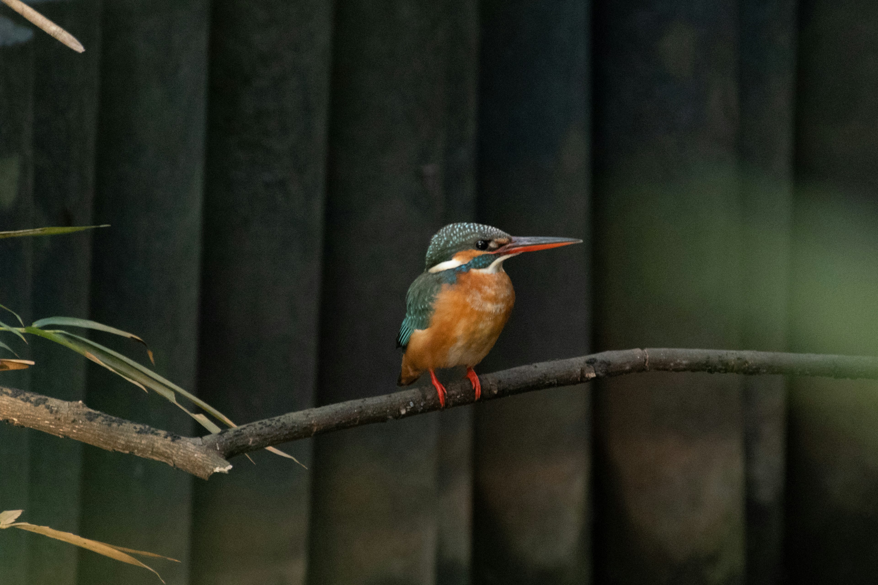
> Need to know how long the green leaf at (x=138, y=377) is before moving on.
15 cm
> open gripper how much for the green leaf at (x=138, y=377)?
1 cm
